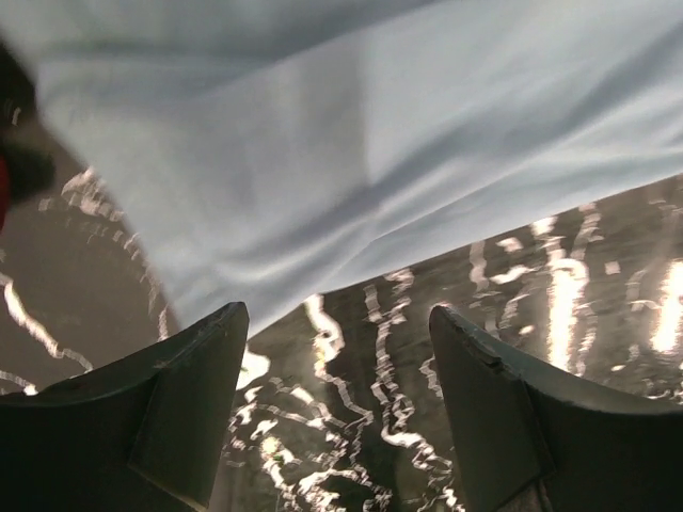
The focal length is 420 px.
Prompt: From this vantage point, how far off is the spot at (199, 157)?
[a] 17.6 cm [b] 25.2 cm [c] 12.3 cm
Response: [a] 17.6 cm

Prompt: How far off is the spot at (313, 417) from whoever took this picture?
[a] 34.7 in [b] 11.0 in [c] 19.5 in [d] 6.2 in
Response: [b] 11.0 in

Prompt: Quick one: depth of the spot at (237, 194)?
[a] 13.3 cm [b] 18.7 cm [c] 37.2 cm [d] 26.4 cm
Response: [b] 18.7 cm

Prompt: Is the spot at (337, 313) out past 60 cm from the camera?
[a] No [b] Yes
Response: [a] No

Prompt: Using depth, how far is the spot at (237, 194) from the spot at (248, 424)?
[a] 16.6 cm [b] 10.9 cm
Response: [a] 16.6 cm

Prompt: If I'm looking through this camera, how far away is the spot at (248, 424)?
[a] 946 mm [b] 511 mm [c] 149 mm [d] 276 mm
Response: [d] 276 mm

